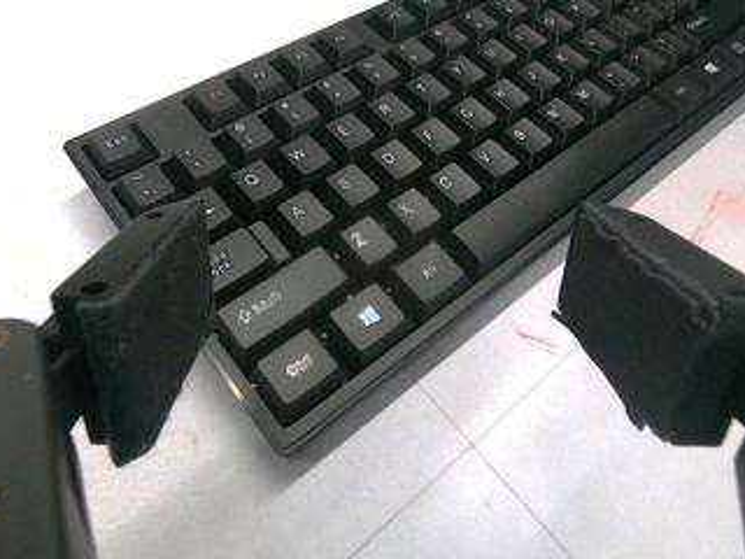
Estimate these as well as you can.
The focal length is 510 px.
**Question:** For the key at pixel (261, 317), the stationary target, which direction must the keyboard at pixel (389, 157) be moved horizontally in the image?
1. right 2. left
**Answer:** 2

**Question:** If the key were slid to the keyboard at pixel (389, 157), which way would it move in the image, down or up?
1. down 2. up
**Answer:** 2

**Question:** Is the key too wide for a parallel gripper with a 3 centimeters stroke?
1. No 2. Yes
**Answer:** 1

